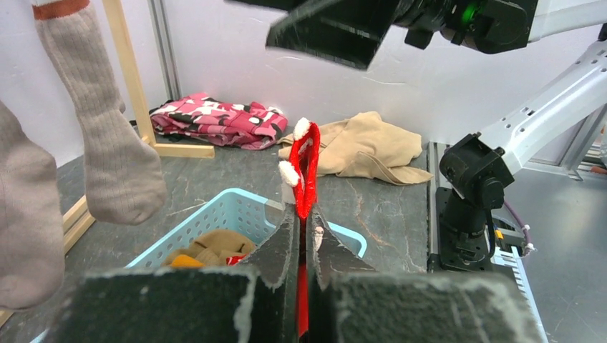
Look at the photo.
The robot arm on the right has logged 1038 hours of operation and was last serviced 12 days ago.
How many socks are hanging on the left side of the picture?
Two socks are hanging on the left.

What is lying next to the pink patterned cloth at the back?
A tan cloth

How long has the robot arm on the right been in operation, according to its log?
1038 hours

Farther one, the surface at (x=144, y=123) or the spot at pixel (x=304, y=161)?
the surface at (x=144, y=123)

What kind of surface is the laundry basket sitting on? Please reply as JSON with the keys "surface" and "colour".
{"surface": "floor", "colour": "grey"}

